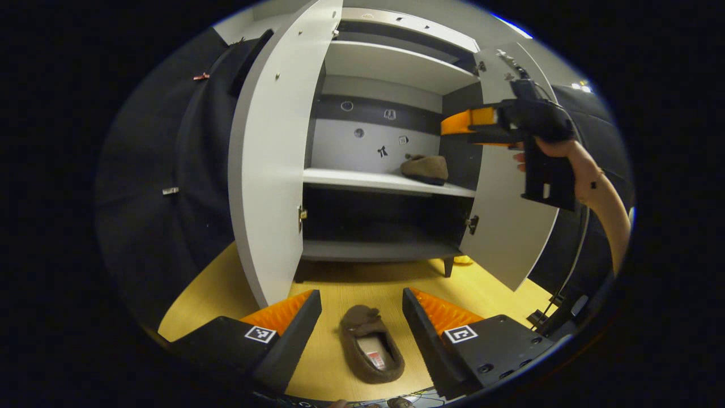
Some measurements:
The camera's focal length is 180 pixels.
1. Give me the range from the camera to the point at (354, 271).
Close to 55.2 centimetres.
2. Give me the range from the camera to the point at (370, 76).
Close to 54.9 centimetres.
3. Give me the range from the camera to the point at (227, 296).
Close to 32.5 centimetres.
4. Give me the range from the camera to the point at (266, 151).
Close to 17.5 centimetres.
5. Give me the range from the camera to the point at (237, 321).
Close to 6.8 centimetres.
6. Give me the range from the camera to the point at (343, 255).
Close to 43.5 centimetres.
